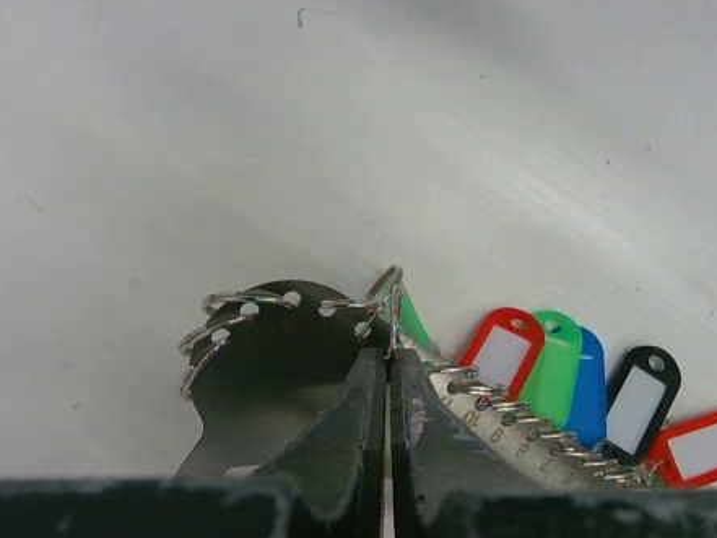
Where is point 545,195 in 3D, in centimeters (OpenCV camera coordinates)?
(7.3, -2.8, 24.3)

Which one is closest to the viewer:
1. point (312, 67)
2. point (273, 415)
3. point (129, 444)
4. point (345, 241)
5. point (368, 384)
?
point (368, 384)

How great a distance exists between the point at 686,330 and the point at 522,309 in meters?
0.066

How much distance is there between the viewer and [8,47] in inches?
9.41

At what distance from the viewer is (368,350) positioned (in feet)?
0.460

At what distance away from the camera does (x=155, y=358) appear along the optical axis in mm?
210

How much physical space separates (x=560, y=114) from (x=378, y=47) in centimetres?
7.9

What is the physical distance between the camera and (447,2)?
26.6 centimetres

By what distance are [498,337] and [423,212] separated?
0.176ft

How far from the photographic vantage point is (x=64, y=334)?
0.210 m

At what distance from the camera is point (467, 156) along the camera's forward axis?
9.64 inches

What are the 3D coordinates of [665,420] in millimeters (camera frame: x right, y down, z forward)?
(111, 55, 221)

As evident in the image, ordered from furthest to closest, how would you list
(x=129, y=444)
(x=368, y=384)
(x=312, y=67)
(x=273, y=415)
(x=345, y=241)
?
(x=312, y=67) → (x=345, y=241) → (x=129, y=444) → (x=273, y=415) → (x=368, y=384)

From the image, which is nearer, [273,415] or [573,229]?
[273,415]

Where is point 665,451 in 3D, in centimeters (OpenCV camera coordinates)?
(10.8, 6.4, 21.5)

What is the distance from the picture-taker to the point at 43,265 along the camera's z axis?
0.216 m

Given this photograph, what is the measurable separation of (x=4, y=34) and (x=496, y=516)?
268 millimetres

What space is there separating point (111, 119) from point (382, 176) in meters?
0.100

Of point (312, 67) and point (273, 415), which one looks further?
point (312, 67)

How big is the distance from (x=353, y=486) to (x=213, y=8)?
9.00 inches

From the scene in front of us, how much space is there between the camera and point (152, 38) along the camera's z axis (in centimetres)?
24.6

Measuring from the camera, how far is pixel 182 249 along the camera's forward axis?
0.222 m

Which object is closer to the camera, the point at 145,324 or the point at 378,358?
the point at 378,358
